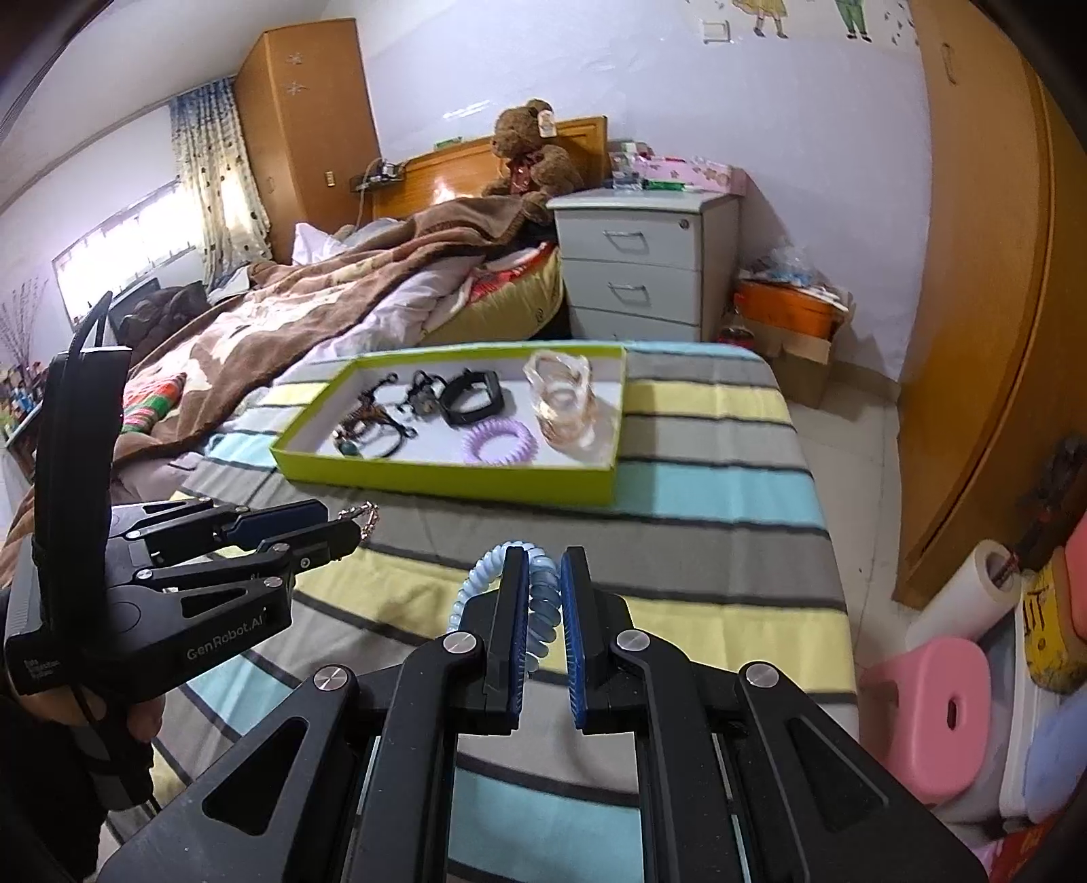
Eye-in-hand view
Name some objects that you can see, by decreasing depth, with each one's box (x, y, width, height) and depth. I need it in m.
- brown teddy bear: [482, 99, 102, 124]; 0.989 m
- gray drawer cabinet: [548, 190, 192, 152]; 0.903 m
- brown blanket: [0, 196, 525, 389]; 0.761 m
- black smart band: [438, 370, 66, 57]; 0.356 m
- clear beige coil bracelet: [524, 350, 73, 98]; 0.294 m
- purple coil hair tie: [463, 418, 75, 47]; 0.287 m
- green shallow box: [271, 342, 355, 163]; 0.253 m

